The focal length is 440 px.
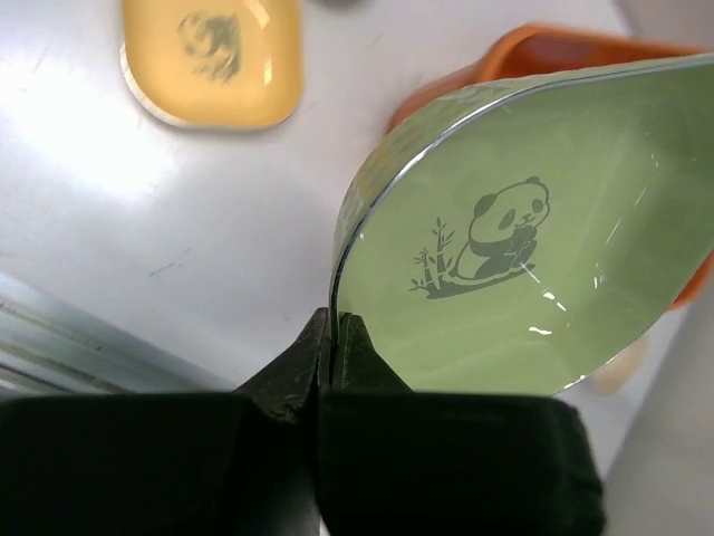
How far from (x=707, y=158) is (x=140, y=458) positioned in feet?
0.641

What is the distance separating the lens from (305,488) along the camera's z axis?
0.213 feet

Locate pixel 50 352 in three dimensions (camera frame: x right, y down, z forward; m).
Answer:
(-0.252, 0.066, 0.357)

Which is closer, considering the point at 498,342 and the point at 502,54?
the point at 498,342

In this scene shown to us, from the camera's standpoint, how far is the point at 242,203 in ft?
1.338

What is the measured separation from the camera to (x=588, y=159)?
164mm

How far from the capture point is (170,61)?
35.9cm

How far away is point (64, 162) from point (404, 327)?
0.314 metres

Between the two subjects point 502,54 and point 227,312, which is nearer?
point 502,54

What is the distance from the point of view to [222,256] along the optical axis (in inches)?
16.01

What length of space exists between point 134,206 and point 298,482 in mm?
364

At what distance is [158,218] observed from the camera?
0.377 m

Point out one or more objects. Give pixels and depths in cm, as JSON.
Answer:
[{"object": "green panda plate", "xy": [512, 256], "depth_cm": 18.5}, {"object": "yellow plate", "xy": [211, 56], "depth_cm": 37.3}]

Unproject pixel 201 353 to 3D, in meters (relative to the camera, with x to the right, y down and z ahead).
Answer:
(-0.147, 0.077, 0.412)

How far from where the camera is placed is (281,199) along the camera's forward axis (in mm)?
424

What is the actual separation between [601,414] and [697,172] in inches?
28.17

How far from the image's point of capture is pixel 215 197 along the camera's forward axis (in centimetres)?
39.6

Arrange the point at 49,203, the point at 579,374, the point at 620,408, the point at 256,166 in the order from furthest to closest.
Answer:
the point at 620,408
the point at 256,166
the point at 49,203
the point at 579,374
